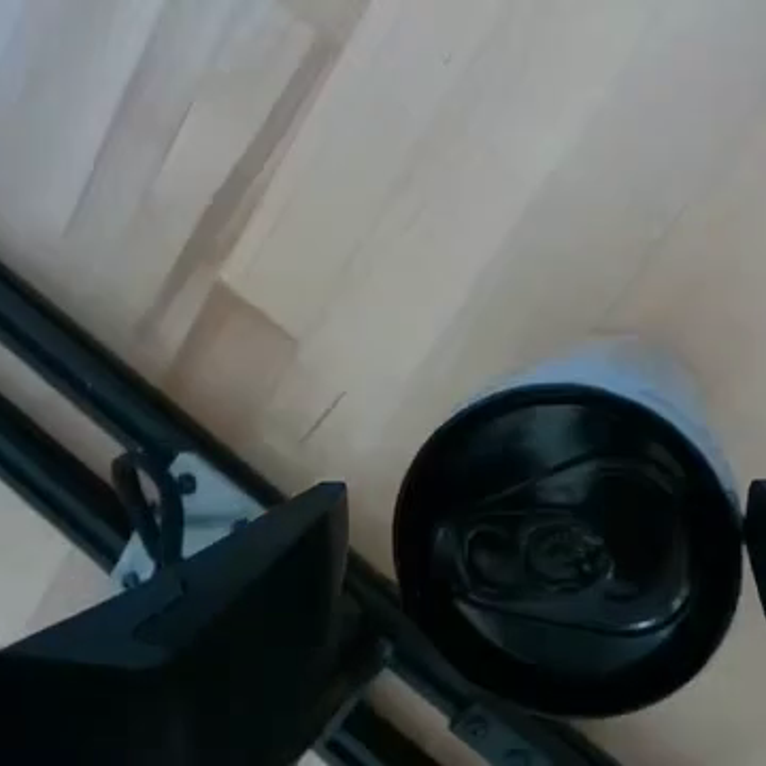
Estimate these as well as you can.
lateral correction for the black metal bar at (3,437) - Left.
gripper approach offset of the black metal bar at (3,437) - 18.5 cm.
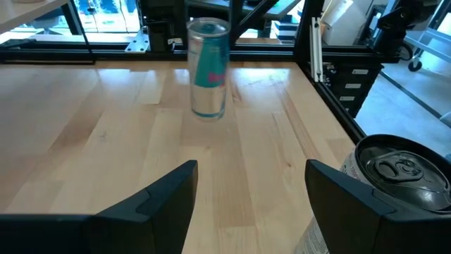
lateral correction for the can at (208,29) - Left.
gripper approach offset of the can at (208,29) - 19.4 cm.
